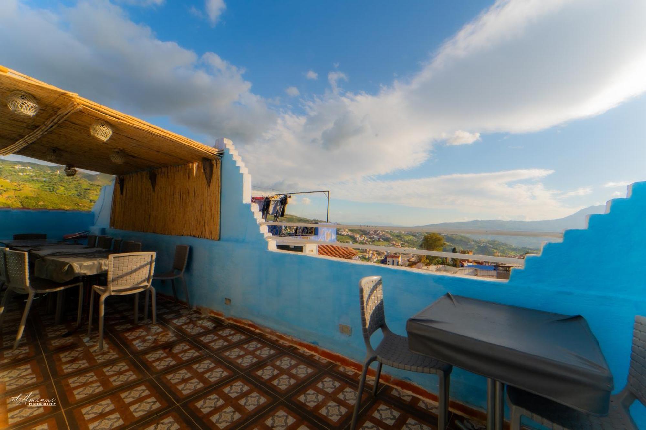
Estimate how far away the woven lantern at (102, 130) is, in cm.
293.8
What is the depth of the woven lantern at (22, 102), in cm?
234.2
